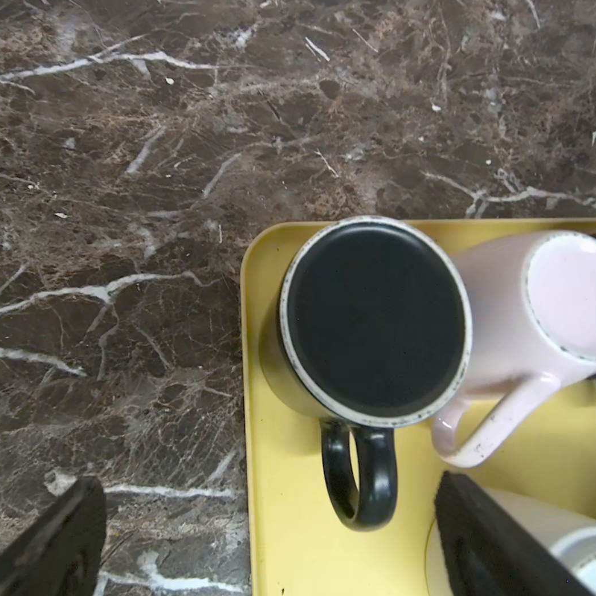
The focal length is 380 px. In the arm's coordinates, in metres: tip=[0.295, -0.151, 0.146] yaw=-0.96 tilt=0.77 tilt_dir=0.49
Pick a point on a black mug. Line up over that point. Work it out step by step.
Black mug: at (375, 319)
Spot straight below the gripper: (240, 450)
Error right in the image ~ 0.048 m
Error up in the image ~ 0.052 m
Image right, in the arm's axes = (cos(yaw), sin(yaw)) = (cos(-0.96), sin(-0.96)) = (0.574, -0.819)
Image up, in the arm's axes = (-sin(yaw), cos(yaw)) = (0.819, 0.574)
Move = error right * image right + error up * image up = 0.048 * (0.574, -0.819) + 0.052 * (0.819, 0.574) = (0.070, -0.009) m
Goal = tip + move = (0.295, -0.151) + (0.070, -0.009) = (0.365, -0.160) m
Length of the move = sqrt(0.070**2 + (-0.009)**2) = 0.071 m
Lined up to begin with (within 0.02 m)? 0.071 >= 0.02, so no
